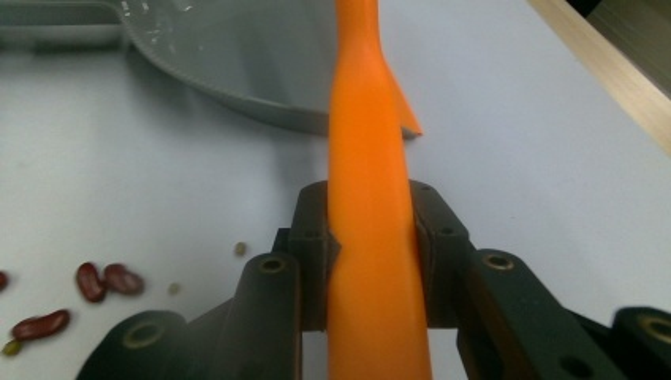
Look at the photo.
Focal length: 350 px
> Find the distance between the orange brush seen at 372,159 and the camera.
3.4 inches
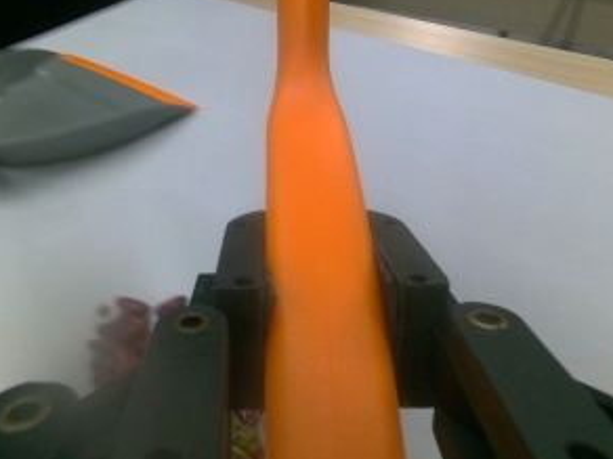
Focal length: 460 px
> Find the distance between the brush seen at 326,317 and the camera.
3.1 inches
